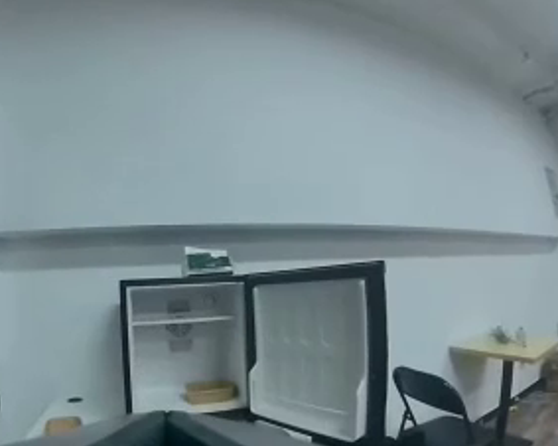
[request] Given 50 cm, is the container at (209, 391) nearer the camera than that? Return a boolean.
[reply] False
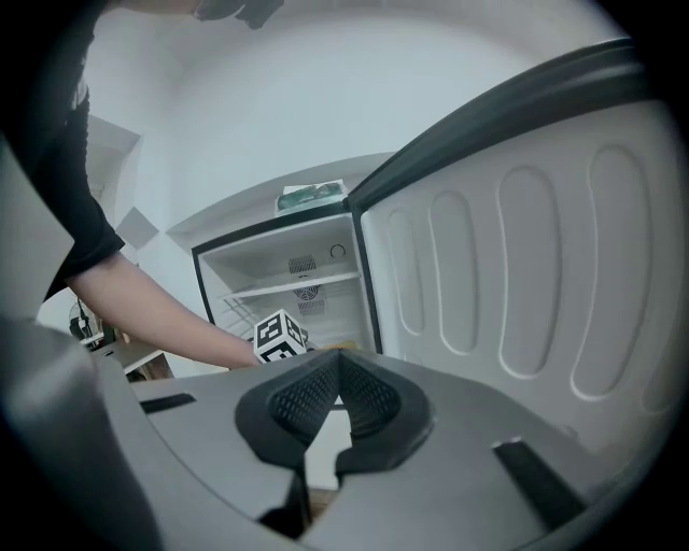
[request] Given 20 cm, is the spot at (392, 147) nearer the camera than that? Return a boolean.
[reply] False
